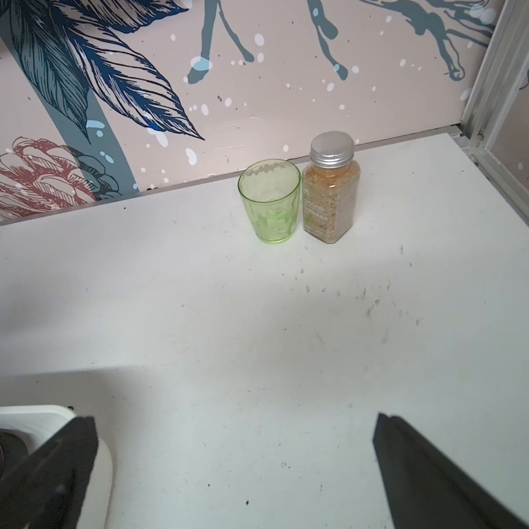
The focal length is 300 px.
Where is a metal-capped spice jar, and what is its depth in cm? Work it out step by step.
Position in the image: (331, 187)
Endpoints: (322, 241), (337, 131)
Apparent size = sqrt((337 - 322)^2 + (241 - 131)^2) = 111 px
True size: about 11.9 cm
Depth = focal length * true size / apparent size = 300 * 11.9 / 111 = 32.2 cm
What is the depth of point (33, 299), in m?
0.42
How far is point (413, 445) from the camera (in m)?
0.08
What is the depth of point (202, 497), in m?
0.25
